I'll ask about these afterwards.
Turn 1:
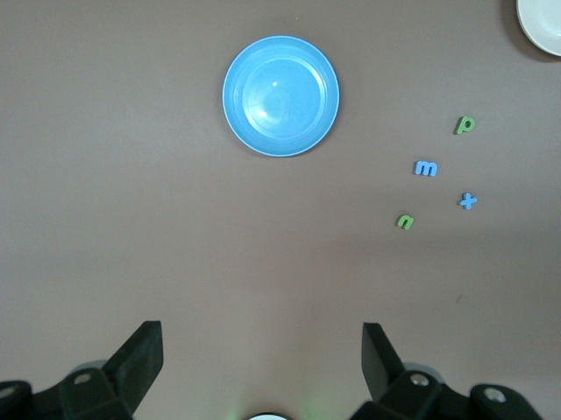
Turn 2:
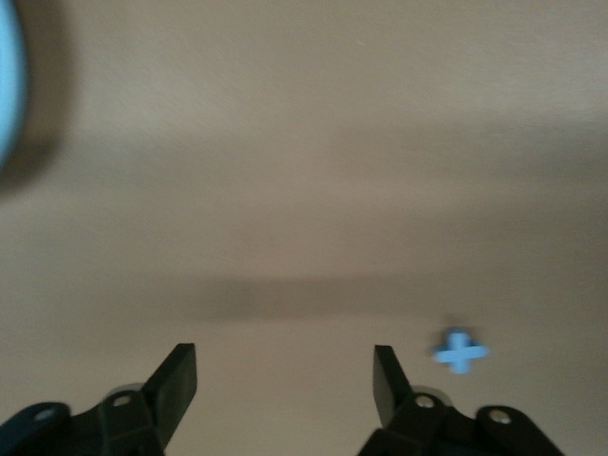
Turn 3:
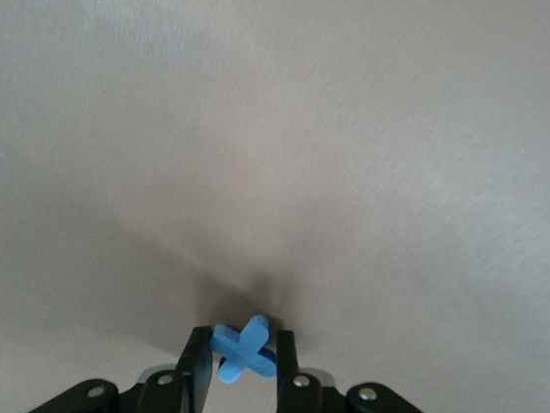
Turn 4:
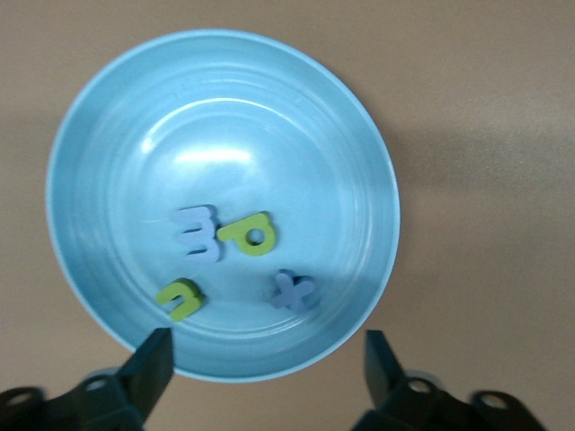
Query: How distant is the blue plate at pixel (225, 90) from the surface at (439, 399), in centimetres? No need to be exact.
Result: 17
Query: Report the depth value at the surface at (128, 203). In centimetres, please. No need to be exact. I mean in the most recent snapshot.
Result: 21
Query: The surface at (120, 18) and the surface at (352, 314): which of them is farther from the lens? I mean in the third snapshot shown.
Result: surface at (352, 314)
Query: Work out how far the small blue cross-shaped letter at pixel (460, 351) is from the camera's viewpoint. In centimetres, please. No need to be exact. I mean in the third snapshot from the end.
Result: 23
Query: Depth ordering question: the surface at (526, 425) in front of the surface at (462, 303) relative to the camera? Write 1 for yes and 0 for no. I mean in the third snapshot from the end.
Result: 1
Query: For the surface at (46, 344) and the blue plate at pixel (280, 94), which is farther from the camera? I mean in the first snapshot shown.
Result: surface at (46, 344)
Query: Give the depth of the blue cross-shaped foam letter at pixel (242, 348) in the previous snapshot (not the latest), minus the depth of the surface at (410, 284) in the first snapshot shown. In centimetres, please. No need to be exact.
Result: -51
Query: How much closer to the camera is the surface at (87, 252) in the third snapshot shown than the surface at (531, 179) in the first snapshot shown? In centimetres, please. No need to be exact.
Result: 47
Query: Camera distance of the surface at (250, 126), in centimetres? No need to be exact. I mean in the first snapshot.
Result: 60
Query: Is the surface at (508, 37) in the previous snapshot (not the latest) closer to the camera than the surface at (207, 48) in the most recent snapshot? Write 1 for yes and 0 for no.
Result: 1
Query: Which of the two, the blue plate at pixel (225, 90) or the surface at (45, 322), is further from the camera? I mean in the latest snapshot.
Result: surface at (45, 322)
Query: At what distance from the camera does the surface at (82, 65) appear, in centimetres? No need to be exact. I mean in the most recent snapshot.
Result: 21
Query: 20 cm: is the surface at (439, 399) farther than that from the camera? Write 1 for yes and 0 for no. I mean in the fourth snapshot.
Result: 0
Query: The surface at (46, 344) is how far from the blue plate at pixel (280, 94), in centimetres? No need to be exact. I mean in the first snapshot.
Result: 69
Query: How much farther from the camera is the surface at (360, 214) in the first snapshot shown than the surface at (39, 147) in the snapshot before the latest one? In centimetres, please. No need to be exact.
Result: 49
